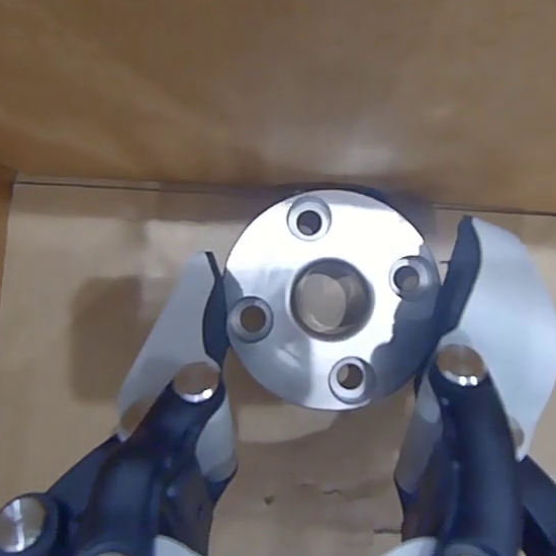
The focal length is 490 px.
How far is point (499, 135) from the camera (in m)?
0.088
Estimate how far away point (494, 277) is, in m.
0.097
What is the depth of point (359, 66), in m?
0.067
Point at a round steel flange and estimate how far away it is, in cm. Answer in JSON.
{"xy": [332, 282], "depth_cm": 12.8}
